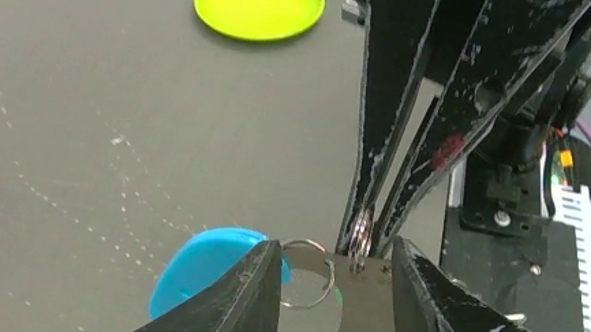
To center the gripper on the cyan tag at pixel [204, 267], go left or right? left
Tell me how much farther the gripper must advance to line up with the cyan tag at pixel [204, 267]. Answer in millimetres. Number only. 20
